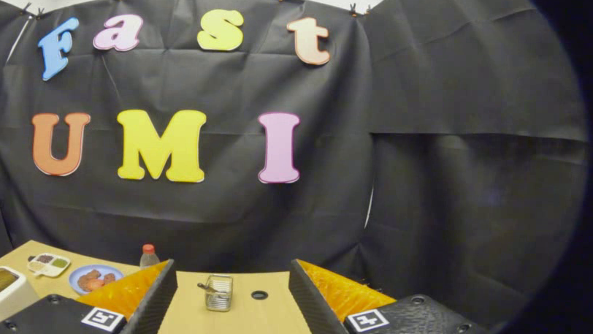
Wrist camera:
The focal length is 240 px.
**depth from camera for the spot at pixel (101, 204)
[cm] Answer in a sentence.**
The spot at pixel (101, 204) is at a depth of 69.7 cm.

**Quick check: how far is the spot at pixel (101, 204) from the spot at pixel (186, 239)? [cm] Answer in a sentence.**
The 3D distance between the spot at pixel (101, 204) and the spot at pixel (186, 239) comes to 40.3 cm.

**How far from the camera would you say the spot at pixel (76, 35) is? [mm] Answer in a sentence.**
The z-distance from the camera to the spot at pixel (76, 35) is 523 mm.

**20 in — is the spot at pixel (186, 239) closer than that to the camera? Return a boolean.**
false

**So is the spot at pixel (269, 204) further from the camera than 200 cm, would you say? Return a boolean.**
false

